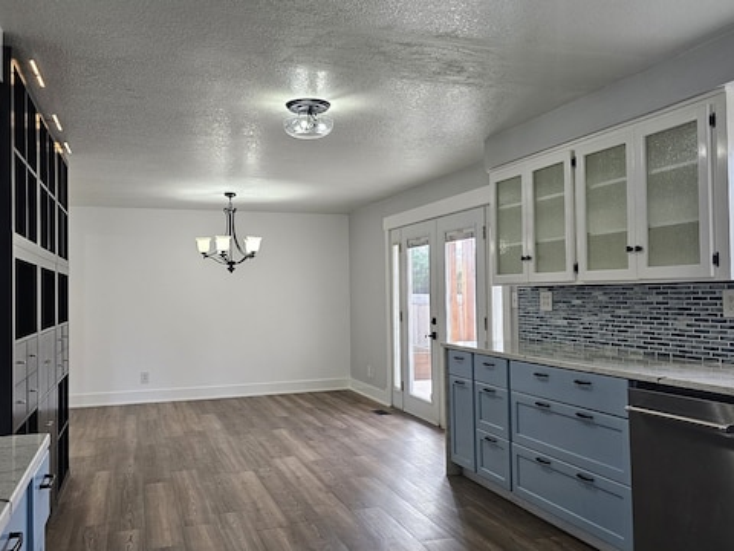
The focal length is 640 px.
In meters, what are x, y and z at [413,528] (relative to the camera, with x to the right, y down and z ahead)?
(0.24, 1.29, 3.25)

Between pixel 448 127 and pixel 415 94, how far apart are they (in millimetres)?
726

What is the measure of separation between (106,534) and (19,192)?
175cm

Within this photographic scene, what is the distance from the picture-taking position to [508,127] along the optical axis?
3.96 metres

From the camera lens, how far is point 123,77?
2.91 metres

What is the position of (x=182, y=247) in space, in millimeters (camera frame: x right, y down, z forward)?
(-2088, -320, 7176)

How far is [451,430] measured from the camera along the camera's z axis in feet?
13.5

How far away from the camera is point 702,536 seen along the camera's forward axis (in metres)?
2.34

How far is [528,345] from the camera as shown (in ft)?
12.9

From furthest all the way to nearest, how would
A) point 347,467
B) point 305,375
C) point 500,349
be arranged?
point 305,375 → point 347,467 → point 500,349

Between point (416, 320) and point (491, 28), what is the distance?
13.0 feet

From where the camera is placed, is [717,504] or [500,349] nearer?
[717,504]

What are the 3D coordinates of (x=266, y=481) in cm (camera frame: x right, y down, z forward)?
(-65, 133, 409)

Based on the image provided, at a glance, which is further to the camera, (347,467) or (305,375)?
(305,375)

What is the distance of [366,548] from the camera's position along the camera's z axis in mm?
3018

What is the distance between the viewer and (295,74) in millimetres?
2918

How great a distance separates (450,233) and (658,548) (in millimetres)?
3352

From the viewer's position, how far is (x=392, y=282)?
660 centimetres

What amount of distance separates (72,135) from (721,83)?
3496mm

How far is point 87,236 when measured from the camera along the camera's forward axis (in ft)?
22.4

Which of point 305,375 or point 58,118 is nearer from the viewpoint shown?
point 58,118

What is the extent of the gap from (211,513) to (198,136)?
2.25 meters

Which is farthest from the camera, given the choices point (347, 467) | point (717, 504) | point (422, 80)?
point (347, 467)
